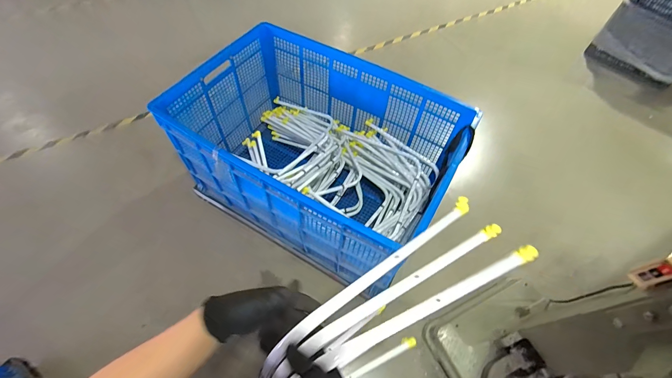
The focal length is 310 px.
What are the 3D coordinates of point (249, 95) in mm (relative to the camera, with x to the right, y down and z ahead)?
(-441, -478, 1581)

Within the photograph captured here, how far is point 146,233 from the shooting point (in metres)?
1.713

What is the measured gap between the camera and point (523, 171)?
1.962 metres

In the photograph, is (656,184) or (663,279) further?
(656,184)

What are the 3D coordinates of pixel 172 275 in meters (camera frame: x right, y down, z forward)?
(-0.921, 0.490, 1.748)

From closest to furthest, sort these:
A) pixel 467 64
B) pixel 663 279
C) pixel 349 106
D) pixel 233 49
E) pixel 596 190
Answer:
pixel 663 279, pixel 233 49, pixel 349 106, pixel 596 190, pixel 467 64

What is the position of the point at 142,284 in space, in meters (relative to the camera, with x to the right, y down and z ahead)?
(-1.038, 0.511, 1.663)

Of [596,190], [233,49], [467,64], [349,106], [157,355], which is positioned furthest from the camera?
[467,64]

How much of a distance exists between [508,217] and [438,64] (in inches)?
49.21

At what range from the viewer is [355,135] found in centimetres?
158.5

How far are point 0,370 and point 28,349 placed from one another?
364 millimetres

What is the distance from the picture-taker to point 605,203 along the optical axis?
6.478 ft

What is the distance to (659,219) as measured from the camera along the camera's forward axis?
6.522 ft

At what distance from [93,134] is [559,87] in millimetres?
3059

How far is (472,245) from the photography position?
532 millimetres

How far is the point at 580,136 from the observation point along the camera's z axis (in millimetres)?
2011

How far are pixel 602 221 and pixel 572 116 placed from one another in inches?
26.94

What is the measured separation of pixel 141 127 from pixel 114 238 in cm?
78.0

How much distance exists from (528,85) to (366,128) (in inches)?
53.83

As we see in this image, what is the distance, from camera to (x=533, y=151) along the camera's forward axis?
78.40 inches

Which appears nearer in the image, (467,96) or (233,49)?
(233,49)

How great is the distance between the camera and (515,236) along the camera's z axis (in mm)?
1795

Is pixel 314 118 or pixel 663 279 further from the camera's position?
pixel 314 118
